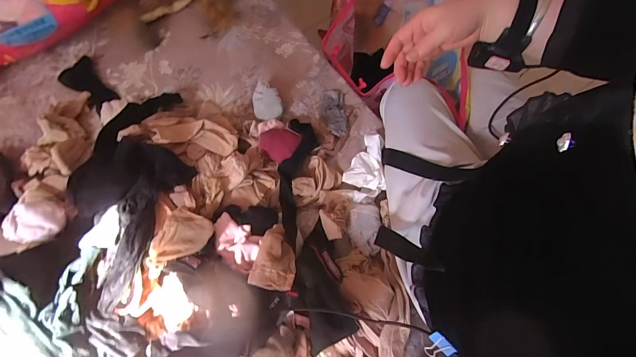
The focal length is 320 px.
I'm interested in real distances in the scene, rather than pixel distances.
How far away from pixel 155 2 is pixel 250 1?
20.8cm

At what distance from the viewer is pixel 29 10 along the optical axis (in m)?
0.56

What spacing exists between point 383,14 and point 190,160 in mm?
791

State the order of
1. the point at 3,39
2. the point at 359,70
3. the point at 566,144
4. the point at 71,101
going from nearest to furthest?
the point at 566,144 → the point at 3,39 → the point at 71,101 → the point at 359,70

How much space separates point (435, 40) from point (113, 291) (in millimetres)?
544

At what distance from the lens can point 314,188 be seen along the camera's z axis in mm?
584

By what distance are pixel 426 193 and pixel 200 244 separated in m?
0.34

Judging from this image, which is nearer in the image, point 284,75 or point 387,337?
point 387,337

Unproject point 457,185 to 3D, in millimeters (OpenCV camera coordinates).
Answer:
(203, 11, 468)

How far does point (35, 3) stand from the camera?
0.55m

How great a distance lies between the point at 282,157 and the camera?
1.940ft

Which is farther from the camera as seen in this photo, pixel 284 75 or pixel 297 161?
pixel 284 75

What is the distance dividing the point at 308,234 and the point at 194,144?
258 mm

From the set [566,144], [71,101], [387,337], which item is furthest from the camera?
[71,101]

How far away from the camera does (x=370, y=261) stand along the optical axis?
559 mm

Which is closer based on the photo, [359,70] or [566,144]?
[566,144]

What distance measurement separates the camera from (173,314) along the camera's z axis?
47.2 cm

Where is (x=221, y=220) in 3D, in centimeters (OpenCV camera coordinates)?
(-15.2, 6.6, 50.9)

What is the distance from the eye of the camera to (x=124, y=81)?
683 mm

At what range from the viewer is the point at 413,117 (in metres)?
0.59

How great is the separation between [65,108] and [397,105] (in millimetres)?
659

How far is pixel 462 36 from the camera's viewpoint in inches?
15.72

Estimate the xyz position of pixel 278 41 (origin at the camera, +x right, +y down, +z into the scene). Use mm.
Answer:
(-89, -311, 730)
